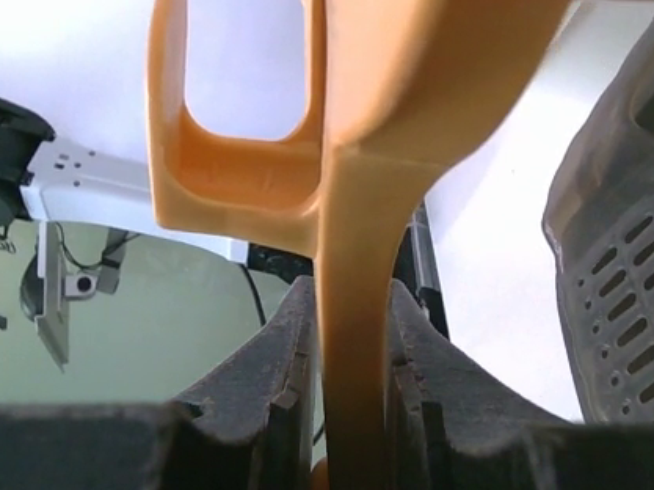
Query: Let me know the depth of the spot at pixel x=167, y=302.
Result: 116.5 cm
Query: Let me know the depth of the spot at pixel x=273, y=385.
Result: 9.0 cm
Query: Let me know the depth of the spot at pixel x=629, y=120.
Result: 19.8 cm
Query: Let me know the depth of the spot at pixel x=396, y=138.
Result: 6.6 cm
